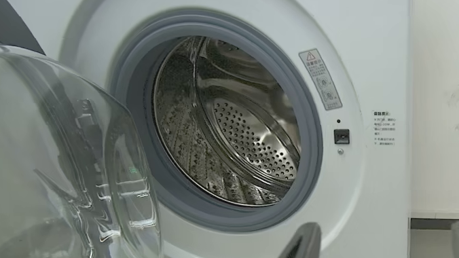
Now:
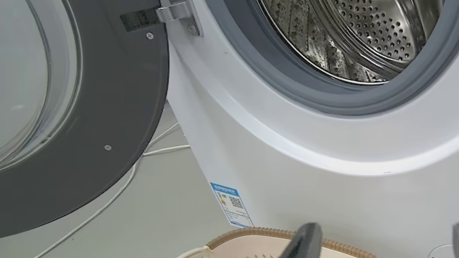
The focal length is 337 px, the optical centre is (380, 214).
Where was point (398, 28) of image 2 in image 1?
[281, 157]
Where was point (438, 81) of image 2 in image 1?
[305, 206]
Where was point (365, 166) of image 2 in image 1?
out of view
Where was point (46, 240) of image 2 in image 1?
out of view
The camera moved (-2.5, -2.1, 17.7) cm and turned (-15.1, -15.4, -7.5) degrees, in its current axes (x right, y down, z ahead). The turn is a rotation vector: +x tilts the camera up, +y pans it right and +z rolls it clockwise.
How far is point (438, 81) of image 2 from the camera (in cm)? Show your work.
Same point in image 1: (305, 206)
Lens distortion: small
Corrected for the turn = (305, 206) rotated by (15.1, 15.4, 7.5) degrees = (404, 111)
Shift in x = 404 - 438 = -34 px
Pixels from centre = 404 - 380 = 24 px
Depth = (focal length · move right - pixels from centre · move ahead) / shift = (337 · (-2.5) - 24 · 17.7) / (-34) = (-842.5 - 424.8) / (-34) = -1267.3 / (-34) = 37.3 cm
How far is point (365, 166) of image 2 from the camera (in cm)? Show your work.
Same point in image 1: out of view, so can't triangulate
Estimated depth ≈ 47.3 cm
